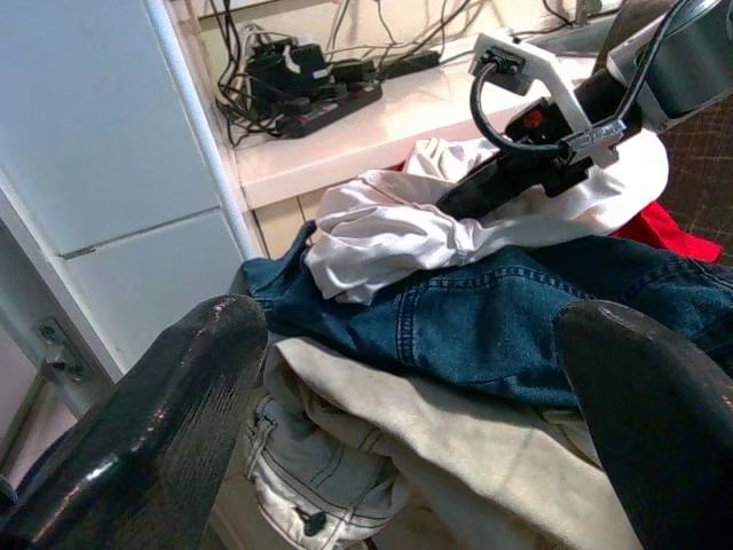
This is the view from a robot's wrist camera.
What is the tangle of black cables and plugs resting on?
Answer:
The cables and plugs are resting on a pale ledge near the wall.
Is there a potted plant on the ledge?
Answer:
No, there isn't.
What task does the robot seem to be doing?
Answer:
Handling or sorting clothes
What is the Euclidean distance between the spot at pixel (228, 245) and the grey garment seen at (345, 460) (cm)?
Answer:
Looks like 18.5 cm.
